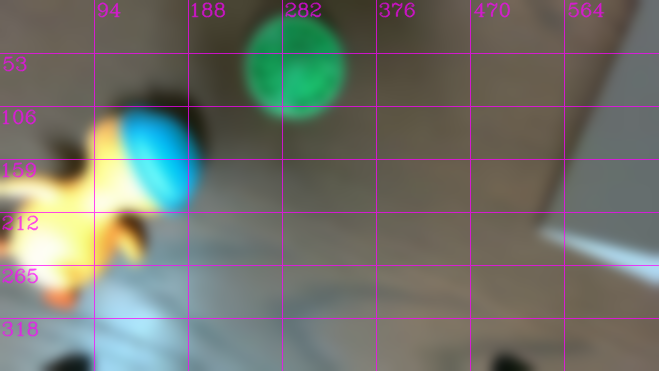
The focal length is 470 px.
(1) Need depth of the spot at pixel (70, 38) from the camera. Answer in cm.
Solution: 23.9 cm
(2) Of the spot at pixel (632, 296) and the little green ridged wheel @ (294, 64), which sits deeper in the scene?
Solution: the spot at pixel (632, 296)
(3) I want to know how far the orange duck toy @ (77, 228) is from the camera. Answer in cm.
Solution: 21.0 cm
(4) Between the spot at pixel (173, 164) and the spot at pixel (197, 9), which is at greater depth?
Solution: the spot at pixel (197, 9)
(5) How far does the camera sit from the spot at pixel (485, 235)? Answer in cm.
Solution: 30.6 cm
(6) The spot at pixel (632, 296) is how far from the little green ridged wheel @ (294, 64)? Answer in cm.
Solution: 27.8 cm
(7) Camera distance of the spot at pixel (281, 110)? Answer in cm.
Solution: 24.7 cm
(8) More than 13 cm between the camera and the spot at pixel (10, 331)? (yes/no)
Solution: yes
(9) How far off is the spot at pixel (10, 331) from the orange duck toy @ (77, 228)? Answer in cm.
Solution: 9.0 cm
